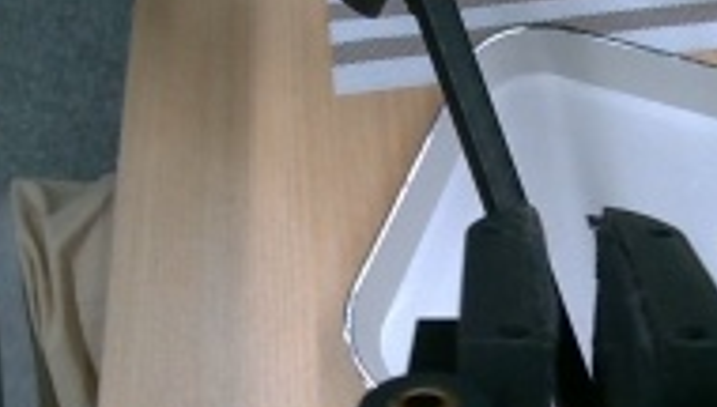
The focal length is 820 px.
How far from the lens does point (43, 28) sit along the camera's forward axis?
1279 millimetres

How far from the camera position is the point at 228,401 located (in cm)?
25.4

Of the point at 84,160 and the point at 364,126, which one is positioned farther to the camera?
the point at 84,160

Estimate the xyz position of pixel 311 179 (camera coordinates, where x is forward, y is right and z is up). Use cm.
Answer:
(29.5, -1.5, 0.8)

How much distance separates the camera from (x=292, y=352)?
26.0cm

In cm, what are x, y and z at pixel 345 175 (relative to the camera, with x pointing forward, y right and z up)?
(29.4, -0.3, 1.0)

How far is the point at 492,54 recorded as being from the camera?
0.953 ft

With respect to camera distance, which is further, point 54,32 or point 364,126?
point 54,32

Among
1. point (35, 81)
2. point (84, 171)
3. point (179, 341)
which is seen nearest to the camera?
point (179, 341)

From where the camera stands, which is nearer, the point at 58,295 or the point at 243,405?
the point at 243,405

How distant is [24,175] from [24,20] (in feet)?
1.03

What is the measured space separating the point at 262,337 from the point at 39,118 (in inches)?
39.70

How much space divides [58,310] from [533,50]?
0.710 ft

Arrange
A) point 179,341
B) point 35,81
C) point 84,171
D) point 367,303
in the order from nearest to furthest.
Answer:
point 367,303
point 179,341
point 84,171
point 35,81

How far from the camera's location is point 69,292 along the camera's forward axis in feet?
1.17

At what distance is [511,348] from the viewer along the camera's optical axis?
74 mm

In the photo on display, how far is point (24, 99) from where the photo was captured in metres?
1.21

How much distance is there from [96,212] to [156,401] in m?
0.14

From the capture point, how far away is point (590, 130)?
0.28 meters

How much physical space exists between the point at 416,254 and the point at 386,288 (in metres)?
0.02

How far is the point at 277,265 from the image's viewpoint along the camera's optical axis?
10.96 inches

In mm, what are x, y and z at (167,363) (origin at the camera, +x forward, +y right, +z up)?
(265, -57, -50)
